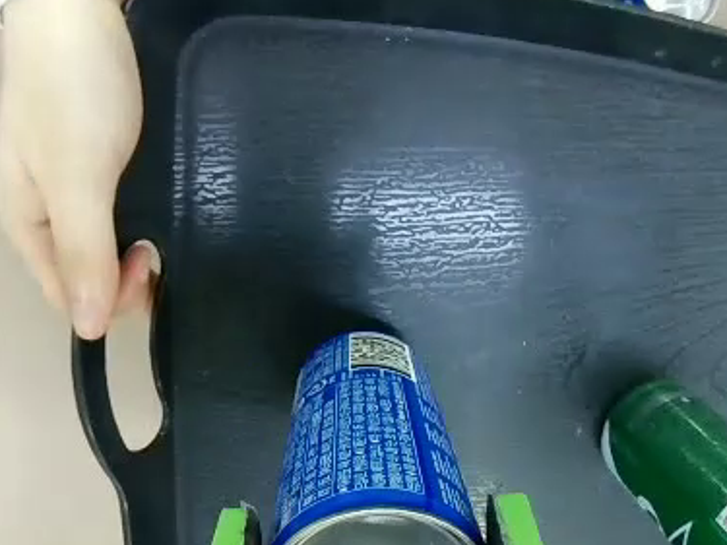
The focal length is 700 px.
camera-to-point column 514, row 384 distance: 321 mm.
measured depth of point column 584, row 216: 307 mm.
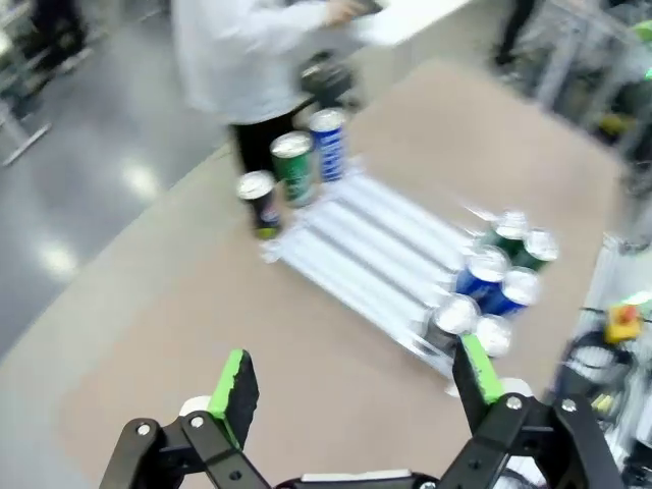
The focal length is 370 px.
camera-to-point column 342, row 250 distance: 601 mm.
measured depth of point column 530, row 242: 442 mm.
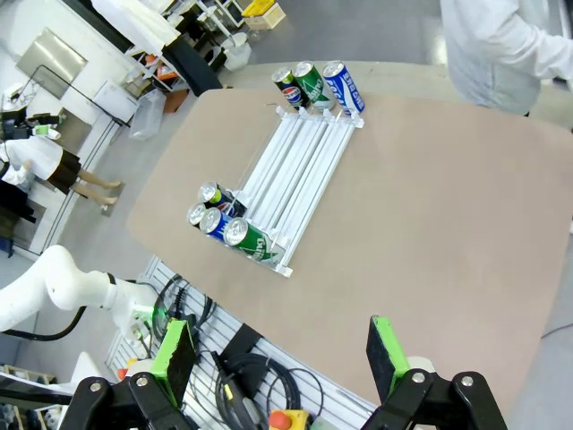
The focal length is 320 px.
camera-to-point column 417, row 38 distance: 1904 mm.
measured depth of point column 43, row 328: 3218 mm.
